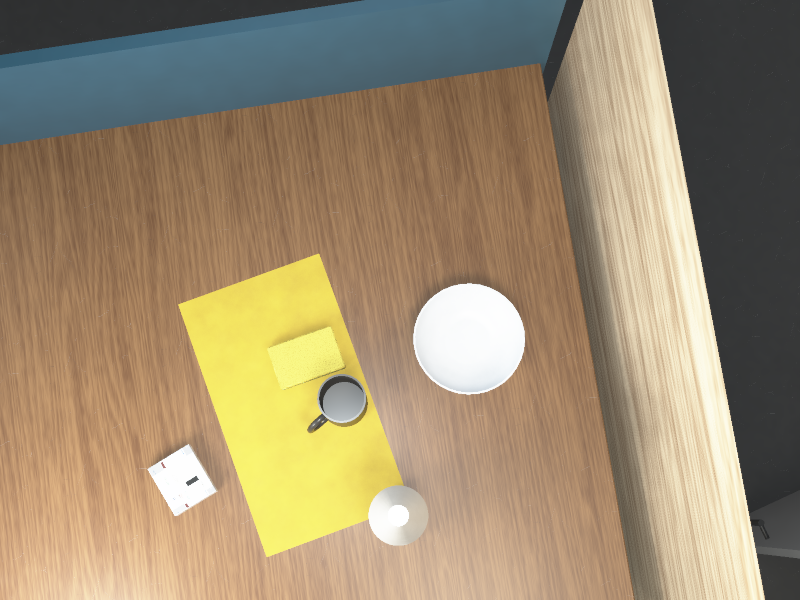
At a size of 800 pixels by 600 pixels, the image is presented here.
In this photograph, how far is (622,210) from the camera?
2198mm

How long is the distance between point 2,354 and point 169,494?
1.208 feet

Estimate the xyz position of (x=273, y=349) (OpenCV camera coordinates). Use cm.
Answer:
(-20.7, 8.1, 238.1)

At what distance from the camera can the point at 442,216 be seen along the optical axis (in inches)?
95.97

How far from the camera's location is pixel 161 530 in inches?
93.05

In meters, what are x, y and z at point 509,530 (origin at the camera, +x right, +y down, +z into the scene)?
(0.178, 0.375, 2.362)

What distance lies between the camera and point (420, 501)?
6.982 ft

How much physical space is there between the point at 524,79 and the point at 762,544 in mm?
886

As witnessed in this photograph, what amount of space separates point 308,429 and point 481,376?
301 millimetres

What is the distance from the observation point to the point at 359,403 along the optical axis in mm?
2388

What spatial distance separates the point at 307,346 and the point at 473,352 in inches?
10.79

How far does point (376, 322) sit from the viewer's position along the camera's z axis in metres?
2.412

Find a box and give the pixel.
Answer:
(182, 480)

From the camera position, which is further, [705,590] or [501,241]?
[501,241]

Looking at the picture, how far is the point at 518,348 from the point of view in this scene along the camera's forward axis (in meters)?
2.369

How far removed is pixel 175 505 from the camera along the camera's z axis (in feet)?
7.687

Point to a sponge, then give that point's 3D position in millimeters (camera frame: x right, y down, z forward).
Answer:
[306, 358], at (-153, 96, 2379)
